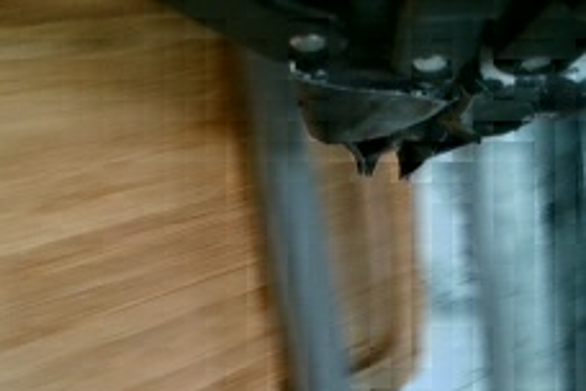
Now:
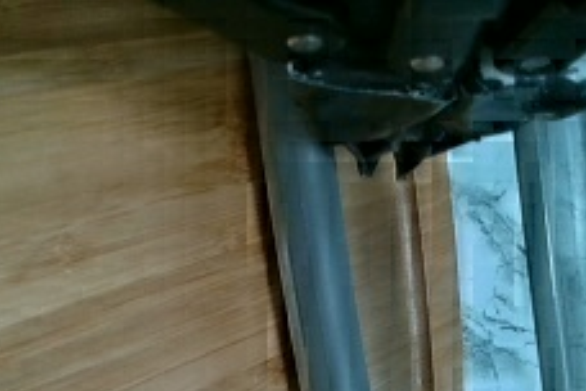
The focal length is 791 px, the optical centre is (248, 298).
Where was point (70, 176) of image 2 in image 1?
[86, 126]
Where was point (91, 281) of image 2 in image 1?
[102, 215]
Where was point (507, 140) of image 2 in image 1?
hidden
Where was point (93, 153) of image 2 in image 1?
[105, 108]
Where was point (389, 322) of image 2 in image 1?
[355, 266]
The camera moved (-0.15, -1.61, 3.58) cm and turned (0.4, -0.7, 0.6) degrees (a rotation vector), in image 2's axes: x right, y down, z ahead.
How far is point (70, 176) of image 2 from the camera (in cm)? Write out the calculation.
In image 1: (86, 126)
Lens distortion: small
Without the rotation = (86, 126) rotated by (-0.4, 0.7, -0.6) degrees = (95, 134)
Shift in y = 134 - 176 = -42 px
Pixels from centre = 134 - 298 = -164 px
Depth = (focal length * move down - pixels from centre * move ahead) / shift = (791 * (-1.61) - (-164) * 3.58) / (-42) = (-1273.51 - (-587.12)) / (-42) = -686.39 / (-42) = 16.3 cm
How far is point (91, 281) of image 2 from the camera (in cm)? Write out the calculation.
In image 1: (102, 215)
Lens distortion: small
Without the rotation = (102, 215) rotated by (-0.4, 0.7, -0.6) degrees = (111, 222)
Shift in y = 222 - 281 = -59 px
Pixels from centre = 222 - 298 = -76 px
Depth = (focal length * move down - pixels from centre * move ahead) / shift = (791 * (-1.61) - (-76) * 3.58) / (-59) = (-1273.51 - (-272.08)) / (-59) = -1001.43 / (-59) = 17.0 cm
